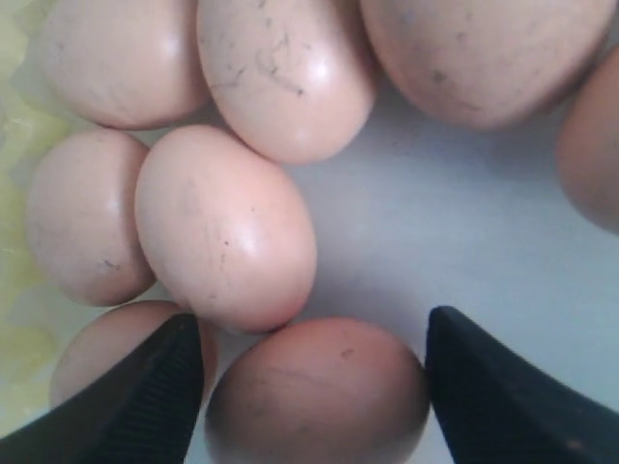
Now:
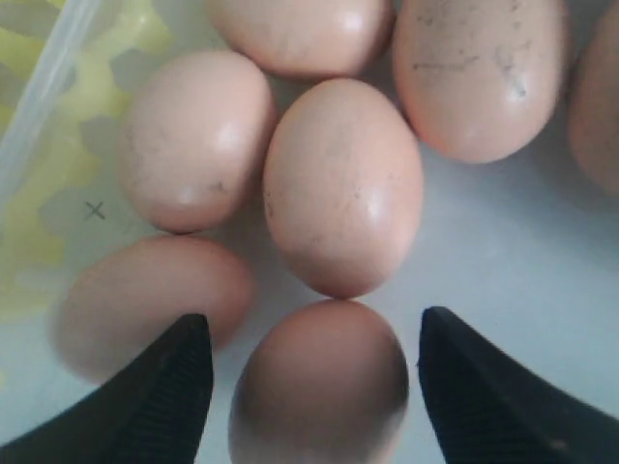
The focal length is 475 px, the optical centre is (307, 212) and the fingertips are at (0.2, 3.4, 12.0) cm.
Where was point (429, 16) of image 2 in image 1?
[202, 35]
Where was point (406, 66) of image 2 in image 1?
[210, 89]
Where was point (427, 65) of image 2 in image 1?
[215, 86]
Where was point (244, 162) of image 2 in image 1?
[123, 235]
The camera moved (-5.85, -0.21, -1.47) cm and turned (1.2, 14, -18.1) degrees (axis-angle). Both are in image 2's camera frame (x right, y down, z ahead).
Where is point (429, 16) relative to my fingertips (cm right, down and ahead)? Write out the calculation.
Match in image 1: (202, 35)
Lens distortion: small
Corrected for the turn = (202, 35) rotated by (-1.2, -14, 18.1) degrees = (140, -11)
Disparity in x = 140 − 429 = -289 px
Pixels from centre = 140 − 307 = -167 px
Depth = (focal length × move right − pixels from centre × move ahead) ÷ disparity = (475 × (-5.85) − (-167) × (-1.47)) ÷ (-289) = (-2778.75 − 245.49) ÷ (-289) = -3024.24 ÷ (-289) = 10.5 cm
Right of the camera = (x − centre x) × depth ÷ focal length = (429 − 307) × 10.5 ÷ 475 = 2.7 cm
Down from the camera = (y − centre y) × depth ÷ focal length = (16 − 212) × 10.5 ÷ 475 = -4.3 cm
Offset = (right, down, depth) − fingertips = (2.7, -4.3, 10.5) − (0.2, 3.4, 12.0) = (2.5, -7.7, -1.5) cm
Between the fingers? no
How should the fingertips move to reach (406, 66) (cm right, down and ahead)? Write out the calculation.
Match in image 1: (210, 89)
Lens distortion: small
Corrected for the turn = (210, 89) rotated by (-1.2, -14, 18.1) degrees = (130, 46)
Disparity in x = 130 − 406 = -276 px
Pixels from centre = 130 − 307 = -177 px
Depth = (focal length × move right − pixels from centre × move ahead) ÷ disparity = (475 × (-5.85) − (-177) × (-1.47)) ÷ (-276) = (-2778.75 − 260.19) ÷ (-276) = -3038.94 ÷ (-276) = 11.0 cm
Right of the camera = (x − centre x) × depth ÷ focal length = (406 − 307) × 11.0 ÷ 475 = 2.3 cm
Down from the camera = (y − centre y) × depth ÷ focal length = (66 − 212) × 11.0 ÷ 475 = -3.4 cm
Offset = (right, down, depth) − fingertips = (2.3, -3.4, 11.0) − (0.2, 3.4, 12.0) = (2.1, -6.8, -1.0) cm
Between the fingers? no
